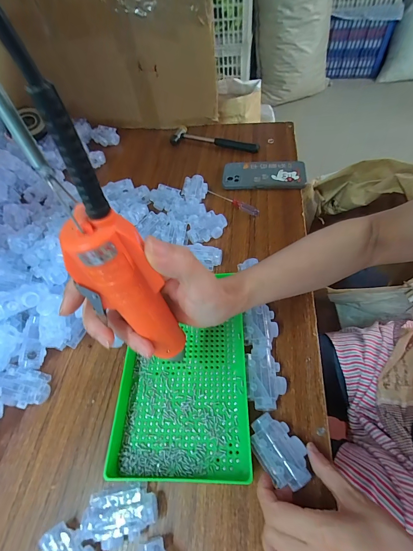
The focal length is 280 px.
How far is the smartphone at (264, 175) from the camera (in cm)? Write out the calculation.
Opposite edges: (222, 177), (306, 175)
Real size across the view ≈ 17.2 cm
Apparent size = √((306 - 222)² + (177 - 175)²) = 84 px
Distance from the camera = focal length × real size / apparent size = 280 × 17.2 / 84 = 57.3 cm
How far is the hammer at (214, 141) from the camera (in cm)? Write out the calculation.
Opposite edges: (172, 136), (258, 145)
Real size across the view ≈ 20.5 cm
Apparent size = √((258 - 172)² + (145 - 136)²) = 86 px
Distance from the camera = focal length × real size / apparent size = 280 × 20.5 / 86 = 66.7 cm
